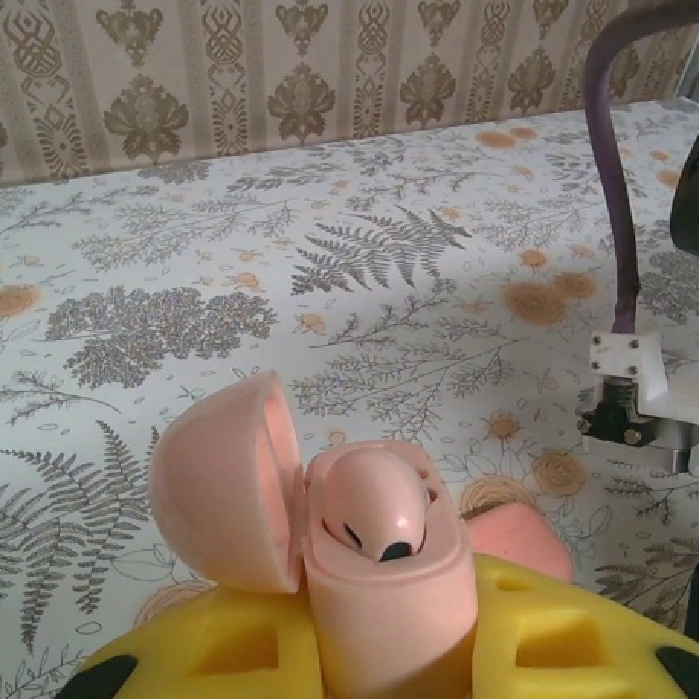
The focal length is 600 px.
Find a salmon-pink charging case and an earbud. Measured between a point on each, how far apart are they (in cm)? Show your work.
Salmon-pink charging case: pixel (238, 512), depth ≈ 6.7 cm
Earbud: pixel (374, 496), depth ≈ 6.9 cm
Offset across the image ≈ 1.5 cm
Depth offset = 6.9 - 6.7 = 0.2 cm
Straight-line distance = √(offset across the image² + depth offset²) = √(1.5² + 0.2²) = 1.5 cm
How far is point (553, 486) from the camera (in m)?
0.299
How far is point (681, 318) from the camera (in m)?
0.412
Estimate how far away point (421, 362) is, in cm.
35.4
